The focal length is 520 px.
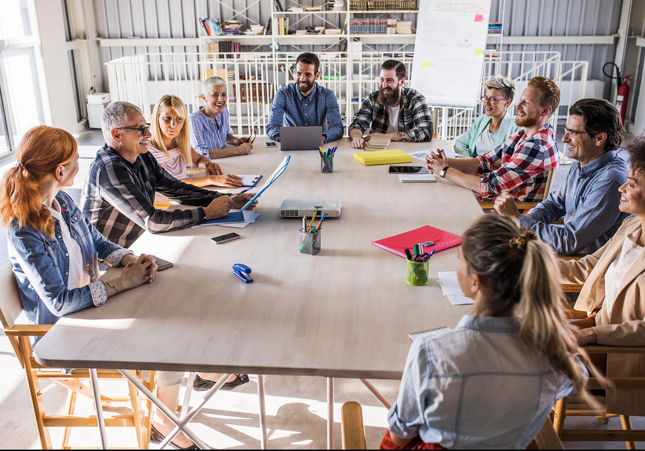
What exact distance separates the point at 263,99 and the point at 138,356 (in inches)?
238

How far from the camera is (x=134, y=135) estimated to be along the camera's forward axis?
2.23 meters

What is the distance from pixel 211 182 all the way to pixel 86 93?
672 centimetres

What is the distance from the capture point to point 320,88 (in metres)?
4.14

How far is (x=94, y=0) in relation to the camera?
840 centimetres

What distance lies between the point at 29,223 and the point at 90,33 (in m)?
7.93

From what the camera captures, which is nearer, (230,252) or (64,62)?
(230,252)

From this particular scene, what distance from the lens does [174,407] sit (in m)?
2.11

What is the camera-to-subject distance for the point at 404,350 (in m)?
1.35

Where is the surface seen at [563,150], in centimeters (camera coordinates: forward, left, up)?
(670, -311, 97)

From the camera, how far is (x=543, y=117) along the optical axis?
2.81m

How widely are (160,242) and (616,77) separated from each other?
8.22 metres

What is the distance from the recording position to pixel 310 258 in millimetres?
1913

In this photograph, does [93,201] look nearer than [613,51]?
Yes

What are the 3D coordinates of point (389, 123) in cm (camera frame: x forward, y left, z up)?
(415, -53, 82)

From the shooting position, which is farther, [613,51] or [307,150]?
[613,51]

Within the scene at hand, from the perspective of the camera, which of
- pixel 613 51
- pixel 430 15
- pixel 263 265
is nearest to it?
pixel 263 265

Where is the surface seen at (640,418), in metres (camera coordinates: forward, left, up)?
(2.22, -1.36, -0.82)

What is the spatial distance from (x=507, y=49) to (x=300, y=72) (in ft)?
18.7

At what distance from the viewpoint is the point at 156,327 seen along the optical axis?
1.47 meters

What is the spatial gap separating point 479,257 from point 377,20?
7637mm

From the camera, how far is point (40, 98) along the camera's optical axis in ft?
23.5

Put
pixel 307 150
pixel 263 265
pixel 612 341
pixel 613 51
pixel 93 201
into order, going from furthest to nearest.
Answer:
pixel 613 51 > pixel 307 150 > pixel 93 201 > pixel 263 265 > pixel 612 341
